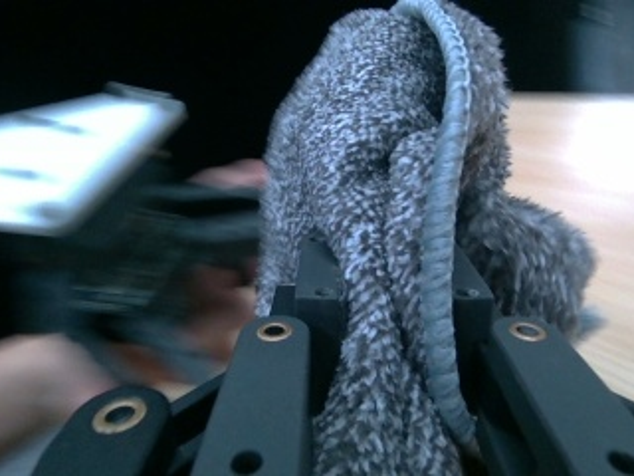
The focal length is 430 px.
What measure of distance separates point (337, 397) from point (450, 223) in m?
0.036

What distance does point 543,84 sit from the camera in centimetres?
122.3

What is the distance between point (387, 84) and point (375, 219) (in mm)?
32

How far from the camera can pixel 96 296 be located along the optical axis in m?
0.158

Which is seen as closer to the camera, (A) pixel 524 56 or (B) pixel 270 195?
(B) pixel 270 195

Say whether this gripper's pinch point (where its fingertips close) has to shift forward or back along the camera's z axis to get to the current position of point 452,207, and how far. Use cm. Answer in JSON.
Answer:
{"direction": "back", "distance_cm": 3.6}

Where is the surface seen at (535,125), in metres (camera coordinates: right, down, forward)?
(0.262, -0.134, 0.499)

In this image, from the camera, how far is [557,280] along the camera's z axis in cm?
9.8

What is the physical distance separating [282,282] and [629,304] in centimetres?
25.6

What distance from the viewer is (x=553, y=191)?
0.379 metres

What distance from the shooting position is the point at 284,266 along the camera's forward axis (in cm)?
10.7

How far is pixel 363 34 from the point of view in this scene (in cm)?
10.9

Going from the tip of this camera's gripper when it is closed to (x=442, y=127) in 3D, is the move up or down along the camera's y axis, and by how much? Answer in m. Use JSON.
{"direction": "up", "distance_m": 0.027}

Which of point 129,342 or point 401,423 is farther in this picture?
point 129,342

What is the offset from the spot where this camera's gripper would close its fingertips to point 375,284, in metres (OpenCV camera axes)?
(-0.004, 0.002, -0.035)

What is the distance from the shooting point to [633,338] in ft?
0.782

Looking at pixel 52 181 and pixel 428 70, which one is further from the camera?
pixel 52 181

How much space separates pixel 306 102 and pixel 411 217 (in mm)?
53

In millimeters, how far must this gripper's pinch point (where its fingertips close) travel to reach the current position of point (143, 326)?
95

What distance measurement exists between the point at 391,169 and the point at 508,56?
1.378 meters

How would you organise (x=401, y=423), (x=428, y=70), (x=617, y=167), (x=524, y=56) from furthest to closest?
(x=524, y=56) > (x=617, y=167) > (x=428, y=70) > (x=401, y=423)

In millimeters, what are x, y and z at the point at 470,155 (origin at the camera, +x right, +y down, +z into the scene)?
(31, -16, 84)

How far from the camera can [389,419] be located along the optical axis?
0.068 metres

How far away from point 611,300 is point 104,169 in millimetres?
292

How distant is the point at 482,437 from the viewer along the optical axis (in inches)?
2.64

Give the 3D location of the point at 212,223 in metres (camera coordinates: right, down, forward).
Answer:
(-0.044, -0.006, 0.187)

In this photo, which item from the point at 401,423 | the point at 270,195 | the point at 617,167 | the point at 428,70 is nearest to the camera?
the point at 401,423
